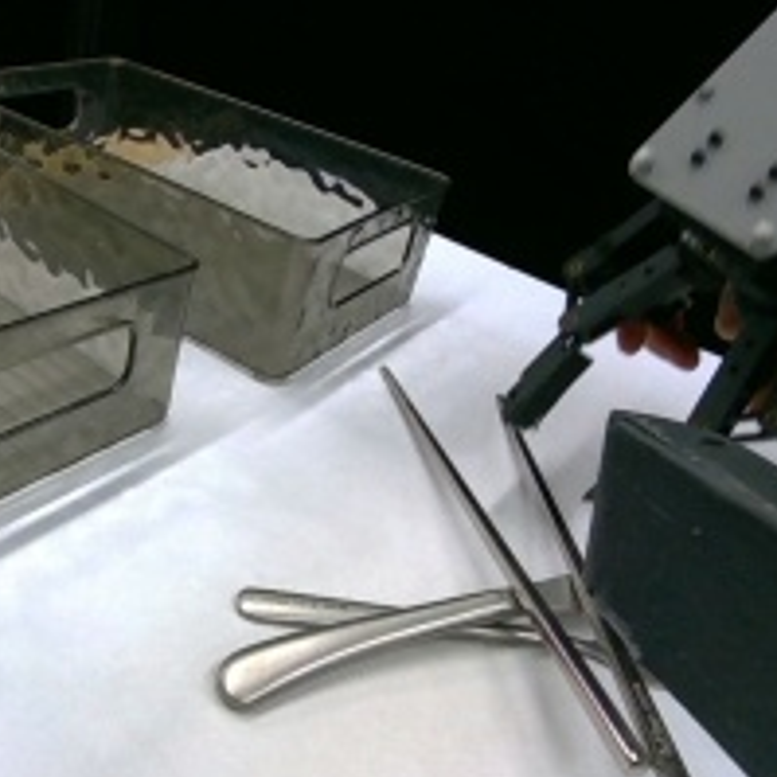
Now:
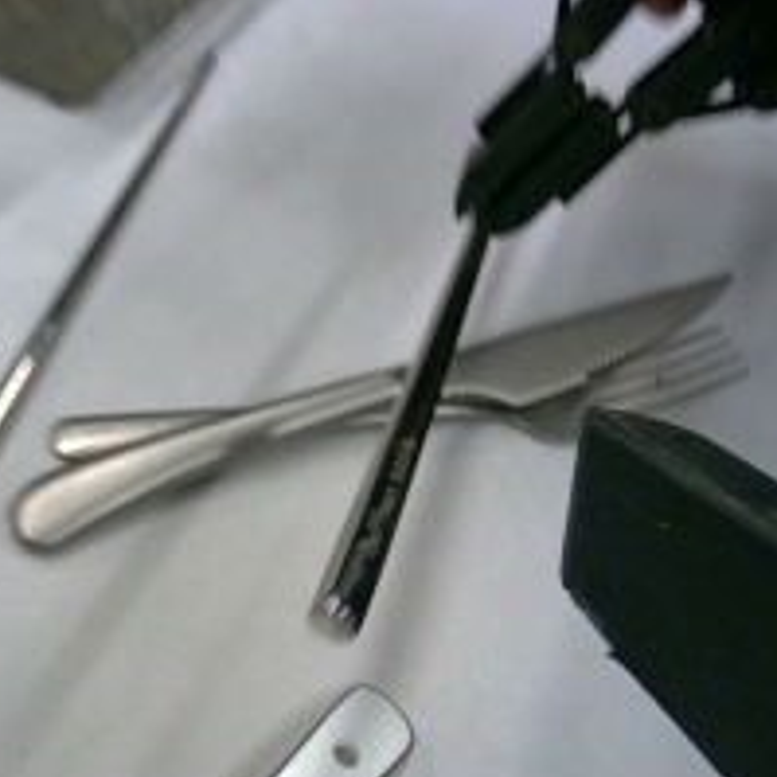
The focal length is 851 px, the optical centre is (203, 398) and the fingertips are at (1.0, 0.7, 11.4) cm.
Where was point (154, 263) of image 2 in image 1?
[322, 495]
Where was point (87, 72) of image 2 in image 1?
[285, 358]
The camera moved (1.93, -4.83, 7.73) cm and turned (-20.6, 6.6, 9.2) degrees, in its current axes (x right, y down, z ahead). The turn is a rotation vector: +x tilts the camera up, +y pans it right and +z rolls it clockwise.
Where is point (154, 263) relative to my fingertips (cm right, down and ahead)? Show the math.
In image 1: (322, 495)
Lens distortion: small
With the camera's turn undone = (322, 495) rotated by (20.6, -6.6, -9.2) degrees = (214, 173)
Disparity in y = 173 - 263 = -90 px
Pixels from centre = 173 - 398 = -225 px
Depth = (focal length · move down - pixels from centre · move ahead) / disparity = (851 · (-4.83) - (-225) · 7.73) / (-90) = (-4110.33 - (-1739.25)) / (-90) = -2371.08 / (-90) = 26.3 cm
Right of the camera = (x - centre x) · depth / focal length = (154 - 203) · 26.3 / 851 = -1.5 cm
Down from the camera = (y - centre y) · depth / focal length = (263 - 398) · 26.3 / 851 = -4.2 cm
Offset = (right, down, depth) - fingertips = (-1.5, -4.2, 26.3) - (1.0, 0.7, 11.4) = (-2.5, -4.9, 14.9) cm
Between the fingers? no
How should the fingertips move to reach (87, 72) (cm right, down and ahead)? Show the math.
In image 1: (285, 358)
Lens distortion: small
With the camera's turn undone = (285, 358) rotated by (20.6, -6.6, -9.2) degrees = (155, 28)
Disparity in x = 155 - 87 = 68 px
Pixels from centre = 155 - 203 = -48 px
Depth = (focal length · move right - pixels from centre · move ahead) / disparity = (851 · 1.93 - (-48) · 7.73) / 68 = (1642.43 - (-371.04)) / 68 = 2013.47 / 68 = 29.6 cm
Right of the camera = (x - centre x) · depth / focal length = (87 - 203) · 29.6 / 851 = -4.0 cm
Down from the camera = (y - centre y) · depth / focal length = (72 - 398) · 29.6 / 851 = -11.3 cm
Offset = (right, down, depth) - fingertips = (-4.0, -11.3, 29.6) - (1.0, 0.7, 11.4) = (-5.0, -12.0, 18.2) cm
Between the fingers? no
